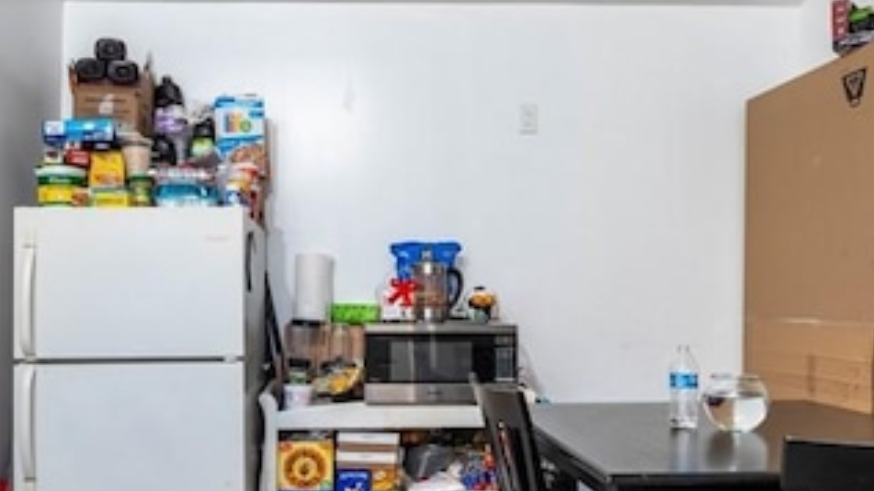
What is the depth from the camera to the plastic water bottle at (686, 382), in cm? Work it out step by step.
Opposite edges: (684, 344), (684, 430)
Real span parallel to the image plane ≈ 19.6 cm
Span in the image = 430 - 344 = 86 px
Focal length ≈ 760 px
Distance from the camera = focal length · real span / span in the image = 760 · 19.6 / 86 = 173.2 cm
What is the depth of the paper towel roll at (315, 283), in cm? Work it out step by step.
Opposite edges: (315, 252), (312, 323)
Real span parallel to the image plane ≈ 29.7 cm
Span in the image = √((315 - 312)² + (323 - 252)²) = 71 px
Distance from the camera = focal length · real span / span in the image = 760 · 29.7 / 71 = 317.9 cm
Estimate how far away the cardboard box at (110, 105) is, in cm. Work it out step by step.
Opposite edges: (70, 99), (153, 99)
Real span parallel to the image plane ≈ 30.9 cm
Span in the image = 153 - 70 = 83 px
Distance from the camera = focal length · real span / span in the image = 760 · 30.9 / 83 = 282.9 cm
